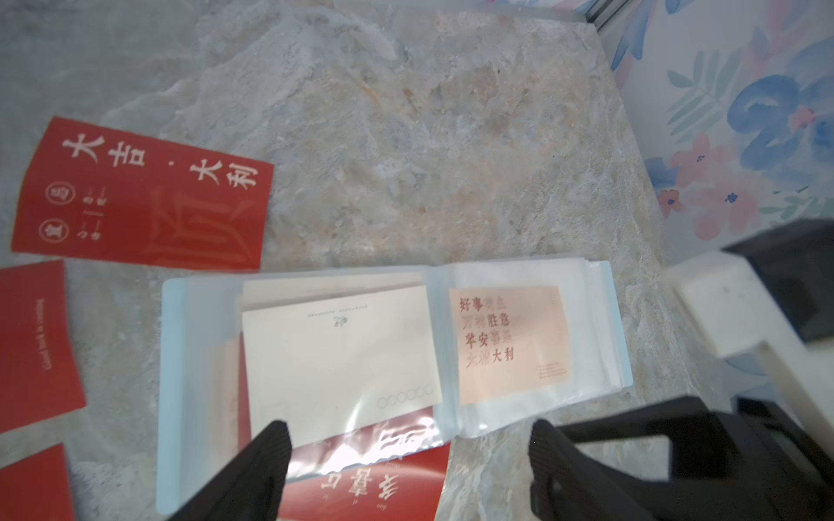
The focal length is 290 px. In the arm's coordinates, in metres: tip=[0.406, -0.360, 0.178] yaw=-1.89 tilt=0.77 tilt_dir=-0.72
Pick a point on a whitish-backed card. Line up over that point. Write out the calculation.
Whitish-backed card: pixel (338, 360)
Spot straight below the gripper: (347, 378)
Gap right in the picture ~ -0.007 m
Gap up in the picture ~ 0.012 m
Picture right, in the arm's axes = (cos(yaw), sin(yaw)) = (cos(-1.89), sin(-1.89)) = (-0.314, -0.949)
Picture up, in the arm's axes = (-sin(yaw), cos(yaw)) = (0.949, -0.314)
Move = gap right * picture right + gap up * picture up = -0.007 * (-0.314, -0.949) + 0.012 * (0.949, -0.314) = (0.014, 0.003) m
Goal = tip + move = (0.406, -0.360) + (0.014, 0.003) = (0.420, -0.357) m
Distance to move = sqrt(0.014**2 + 0.003**2) = 0.014 m
Lined up before moving (within 0.02 m)? 0.014 < 0.02, so yes
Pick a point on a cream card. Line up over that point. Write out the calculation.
Cream card: pixel (510, 343)
Spot straight below the gripper: (347, 378)
Gap right in the picture ~ 0.156 m
Gap up in the picture ~ 0.022 m
Picture right, in the arm's axes = (cos(yaw), sin(yaw)) = (cos(-1.89), sin(-1.89)) = (-0.314, -0.949)
Picture up, in the arm's axes = (-sin(yaw), cos(yaw)) = (0.949, -0.314)
Move = gap right * picture right + gap up * picture up = 0.156 * (-0.314, -0.949) + 0.022 * (0.949, -0.314) = (-0.028, -0.155) m
Goal = tip + move = (0.406, -0.360) + (-0.028, -0.155) = (0.378, -0.515) m
Distance to move = sqrt((-0.028)**2 + (-0.155)**2) = 0.158 m
Lined up before moving (within 0.02 m)? 0.158 >= 0.02, so no
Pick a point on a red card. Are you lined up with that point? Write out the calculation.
Red card: pixel (374, 487)
Spot straight below the gripper: (347, 378)
Gap right in the picture ~ 0.028 m
Gap up in the picture ~ -0.082 m
Picture right, in the arm's axes = (cos(yaw), sin(yaw)) = (cos(-1.89), sin(-1.89)) = (-0.314, -0.949)
Picture up, in the arm's axes = (-sin(yaw), cos(yaw)) = (0.949, -0.314)
Move = gap right * picture right + gap up * picture up = 0.028 * (-0.314, -0.949) + (-0.082) * (0.949, -0.314) = (-0.087, -0.001) m
Goal = tip + move = (0.406, -0.360) + (-0.087, -0.001) = (0.319, -0.361) m
Distance to move = sqrt((-0.087)**2 + (-0.001)**2) = 0.087 m
Lined up (within 0.02 m)? 0.087 >= 0.02, so no
